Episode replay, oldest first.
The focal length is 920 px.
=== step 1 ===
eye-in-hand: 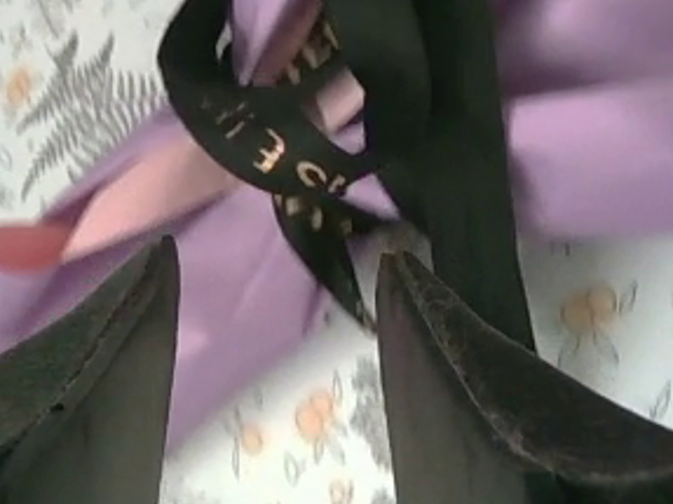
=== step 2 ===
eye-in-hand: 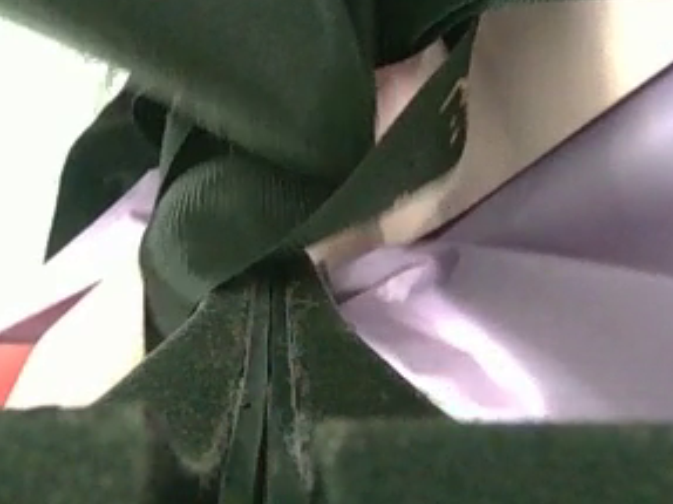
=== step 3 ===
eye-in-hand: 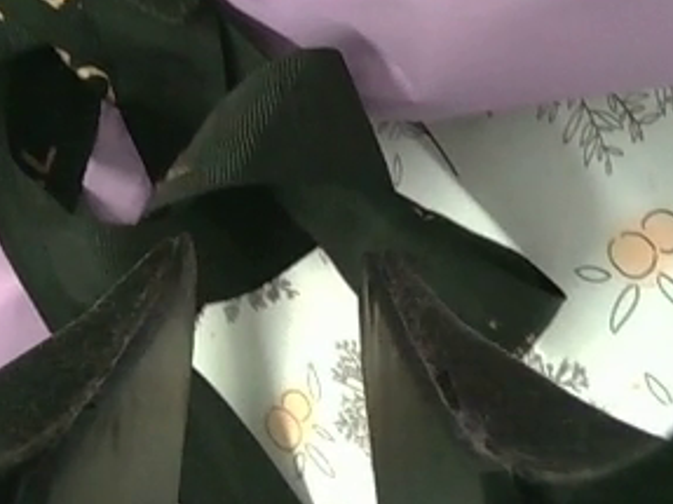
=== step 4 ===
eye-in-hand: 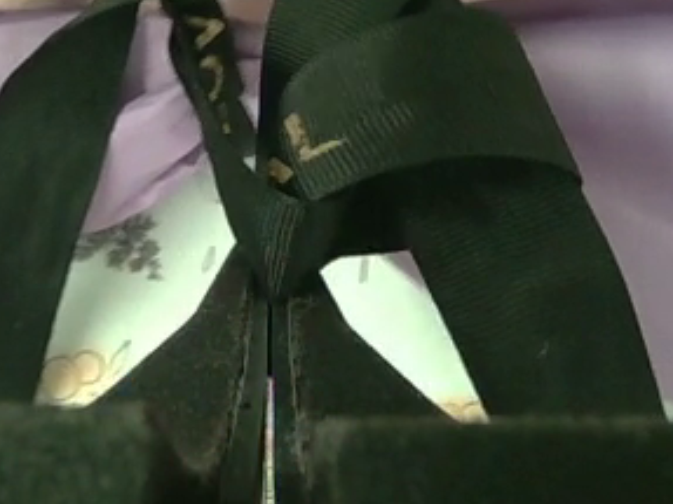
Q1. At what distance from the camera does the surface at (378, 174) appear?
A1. 119 millimetres.

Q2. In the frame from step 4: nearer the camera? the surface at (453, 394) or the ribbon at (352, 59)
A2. The ribbon at (352, 59).

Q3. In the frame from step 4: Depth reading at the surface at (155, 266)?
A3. 230 millimetres.

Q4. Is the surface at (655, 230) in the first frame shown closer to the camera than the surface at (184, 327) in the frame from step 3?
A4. No.

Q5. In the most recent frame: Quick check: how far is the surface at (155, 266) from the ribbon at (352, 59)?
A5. 119 millimetres.

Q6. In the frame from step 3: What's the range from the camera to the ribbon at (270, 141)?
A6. 161 millimetres.

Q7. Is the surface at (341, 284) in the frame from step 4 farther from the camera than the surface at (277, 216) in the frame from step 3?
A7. Yes.

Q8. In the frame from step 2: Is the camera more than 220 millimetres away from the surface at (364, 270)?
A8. No.

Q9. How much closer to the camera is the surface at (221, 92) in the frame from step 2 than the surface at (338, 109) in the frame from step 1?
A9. 136 millimetres.

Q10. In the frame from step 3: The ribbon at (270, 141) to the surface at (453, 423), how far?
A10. 90 millimetres.

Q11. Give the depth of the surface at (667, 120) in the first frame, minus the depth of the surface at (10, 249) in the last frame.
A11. 34 millimetres.

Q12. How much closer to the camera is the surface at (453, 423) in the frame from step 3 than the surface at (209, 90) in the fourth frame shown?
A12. 80 millimetres.

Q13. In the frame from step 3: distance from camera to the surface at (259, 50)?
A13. 175 millimetres.

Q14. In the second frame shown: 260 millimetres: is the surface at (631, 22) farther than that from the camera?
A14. No.

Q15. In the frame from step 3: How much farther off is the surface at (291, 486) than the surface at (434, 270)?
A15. 59 millimetres.

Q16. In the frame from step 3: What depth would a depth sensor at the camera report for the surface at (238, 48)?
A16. 175 millimetres.

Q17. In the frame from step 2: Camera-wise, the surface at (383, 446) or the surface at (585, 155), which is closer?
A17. The surface at (383, 446).

